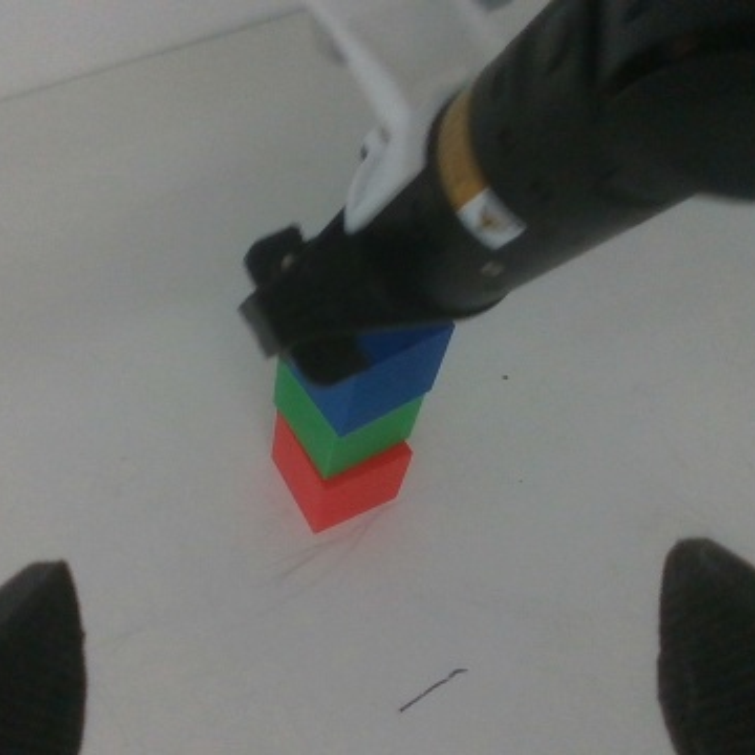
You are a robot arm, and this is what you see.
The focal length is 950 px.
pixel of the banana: not found
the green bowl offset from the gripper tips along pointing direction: not in this picture
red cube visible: yes
